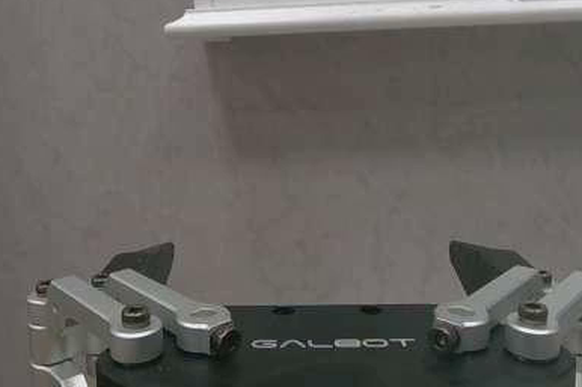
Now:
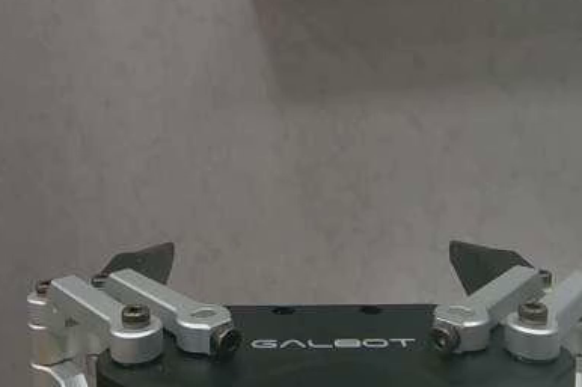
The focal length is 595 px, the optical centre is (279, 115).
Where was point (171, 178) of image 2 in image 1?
[120, 232]
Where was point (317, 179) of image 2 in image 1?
[268, 236]
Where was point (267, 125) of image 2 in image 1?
[220, 182]
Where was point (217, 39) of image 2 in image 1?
[172, 96]
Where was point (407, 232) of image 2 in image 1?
[354, 288]
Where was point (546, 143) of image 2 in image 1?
[485, 205]
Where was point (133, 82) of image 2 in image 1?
[85, 135]
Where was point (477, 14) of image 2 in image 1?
[423, 82]
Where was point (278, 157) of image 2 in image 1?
[229, 213]
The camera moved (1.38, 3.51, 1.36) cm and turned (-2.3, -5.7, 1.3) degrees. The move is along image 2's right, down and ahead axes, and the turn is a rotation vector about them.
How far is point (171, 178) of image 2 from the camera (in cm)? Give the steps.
Match in image 1: (120, 232)
Lens distortion: small
Without the rotation = (120, 232) rotated by (2.3, 5.7, -1.3) degrees = (185, 208)
Parallax in y = 208 - 178 = 30 px
Pixels from centre = 208 - 115 = 93 px
Depth = (focal length * move down - pixels from centre * move ahead) / parallax = (595 * 3.51 - 93 * 1.36) / 30 = (2088.45 - 126.48) / 30 = 1961.97 / 30 = 65.4 cm
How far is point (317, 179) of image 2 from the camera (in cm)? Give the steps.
Match in image 1: (268, 236)
Lens distortion: small
Without the rotation = (268, 236) rotated by (2.3, 5.7, -1.3) degrees = (330, 211)
Parallax in y = 211 - 179 = 32 px
Pixels from centre = 211 - 115 = 96 px
Depth = (focal length * move down - pixels from centre * move ahead) / parallax = (595 * 3.51 - 96 * 1.36) / 32 = (2088.45 - 130.56) / 32 = 1957.89 / 32 = 61.2 cm
